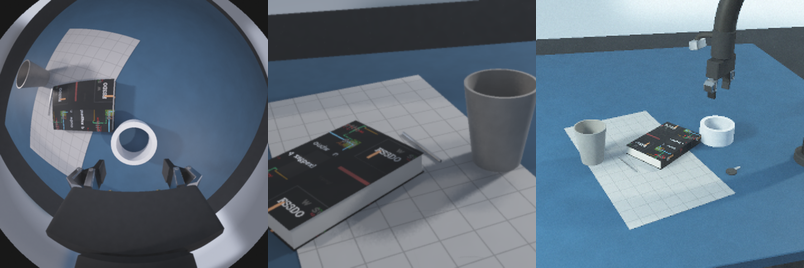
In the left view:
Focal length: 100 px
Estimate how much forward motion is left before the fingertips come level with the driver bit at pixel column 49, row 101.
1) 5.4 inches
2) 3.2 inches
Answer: 1
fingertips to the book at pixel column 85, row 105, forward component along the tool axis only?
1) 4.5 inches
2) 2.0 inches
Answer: 1
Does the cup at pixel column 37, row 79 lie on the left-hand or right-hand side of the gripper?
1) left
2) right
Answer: 1
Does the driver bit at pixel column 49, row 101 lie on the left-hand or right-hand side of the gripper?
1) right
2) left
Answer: 2
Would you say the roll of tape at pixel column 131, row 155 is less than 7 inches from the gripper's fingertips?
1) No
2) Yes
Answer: 2
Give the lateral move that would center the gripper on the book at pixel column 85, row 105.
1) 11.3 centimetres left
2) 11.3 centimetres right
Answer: 1
